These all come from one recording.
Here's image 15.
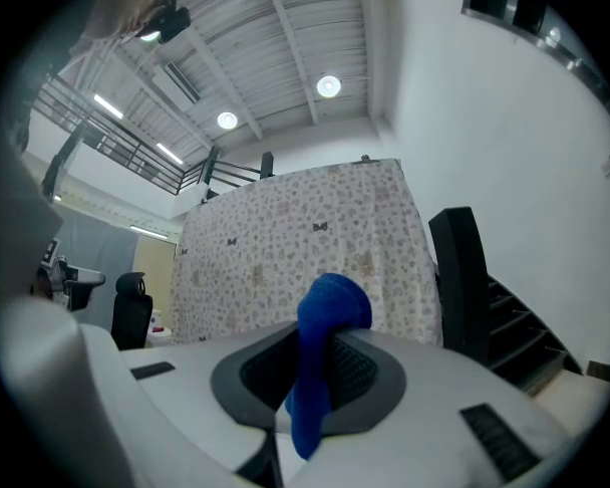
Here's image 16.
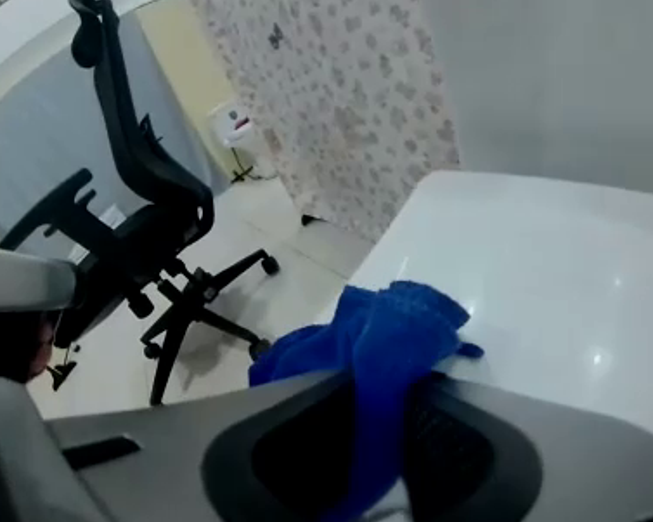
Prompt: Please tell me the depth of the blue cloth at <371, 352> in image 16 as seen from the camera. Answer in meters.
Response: approximately 0.09 m

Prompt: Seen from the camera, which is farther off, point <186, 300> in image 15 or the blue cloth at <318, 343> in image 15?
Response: point <186, 300> in image 15

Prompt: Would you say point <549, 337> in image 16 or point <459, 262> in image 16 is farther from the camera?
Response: point <459, 262> in image 16

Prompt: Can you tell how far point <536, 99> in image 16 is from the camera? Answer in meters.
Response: approximately 0.12 m

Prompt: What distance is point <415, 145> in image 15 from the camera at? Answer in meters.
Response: approximately 2.06 m

